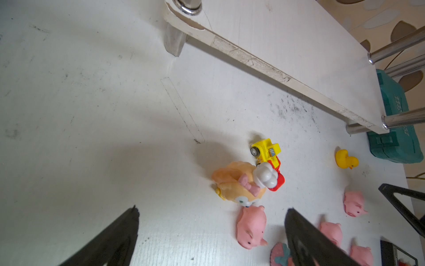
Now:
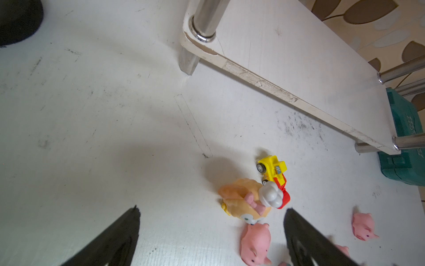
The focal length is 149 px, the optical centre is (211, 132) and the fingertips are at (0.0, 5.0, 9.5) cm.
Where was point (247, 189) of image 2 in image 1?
[241, 171]
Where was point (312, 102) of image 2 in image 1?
[305, 82]
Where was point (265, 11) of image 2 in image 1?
out of view
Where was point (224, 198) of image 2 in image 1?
[217, 182]
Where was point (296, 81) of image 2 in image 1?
[288, 60]
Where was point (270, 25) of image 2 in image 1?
[260, 1]
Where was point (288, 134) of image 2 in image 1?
[281, 117]
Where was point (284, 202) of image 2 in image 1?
[279, 183]
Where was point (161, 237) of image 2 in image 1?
[153, 226]
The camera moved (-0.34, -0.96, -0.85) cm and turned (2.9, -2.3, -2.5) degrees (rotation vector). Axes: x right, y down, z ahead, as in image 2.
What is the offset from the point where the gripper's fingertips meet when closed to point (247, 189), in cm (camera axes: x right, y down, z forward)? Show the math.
Match in image 1: (241, 171)
Lens distortion: small
Corrected for the turn = (241, 171) rotated by (-2.9, 2.3, 2.5) degrees = (246, 181)
Shift in y = 181 - 189 = -8 px, too small to triangulate
Estimated depth ≈ 15.3 cm
Right of the camera ≈ 3.7 cm
Down from the camera ≈ 5.5 cm
Offset = (right, down, depth) - fingertips = (3.7, 5.5, 15.3) - (0.0, 5.0, 9.5) = (3.7, 0.5, 5.8) cm
Between the fingers? no
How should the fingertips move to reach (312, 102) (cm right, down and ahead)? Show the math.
Match in image 1: (305, 82)
Lens distortion: small
Corrected for the turn = (305, 82) rotated by (-2.9, 2.3, 2.5) degrees = (314, 93)
Shift in y = 93 - 102 = -9 px, too small to triangulate
Estimated depth ≈ 21.7 cm
Right of the camera ≈ 14.7 cm
Down from the camera ≈ -4.0 cm
Offset = (right, down, depth) - fingertips = (14.7, -4.0, 21.7) - (0.0, 5.0, 9.5) = (14.7, -9.0, 12.2) cm
Between the fingers? no
